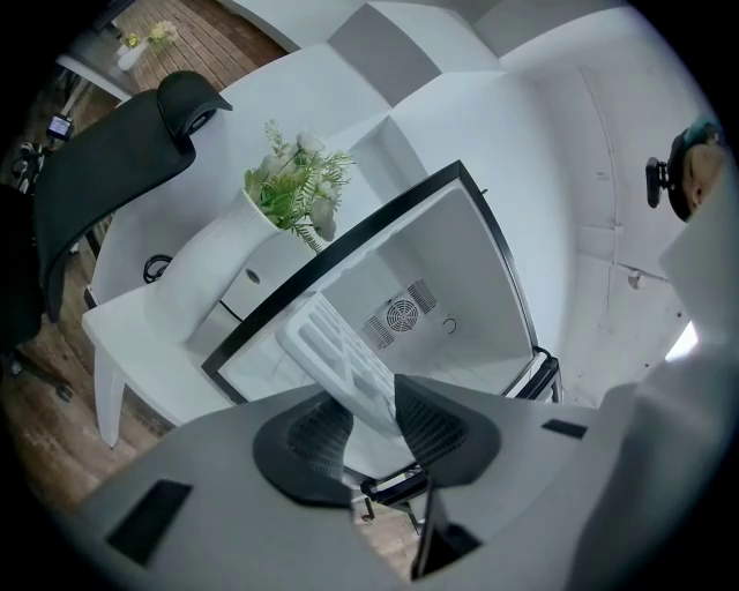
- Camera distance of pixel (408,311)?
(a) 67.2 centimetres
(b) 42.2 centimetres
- (b)
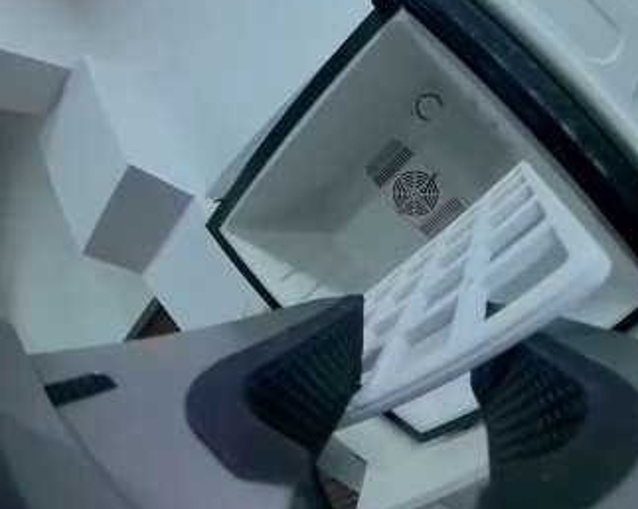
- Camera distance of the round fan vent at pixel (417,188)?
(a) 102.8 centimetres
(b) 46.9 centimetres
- (b)
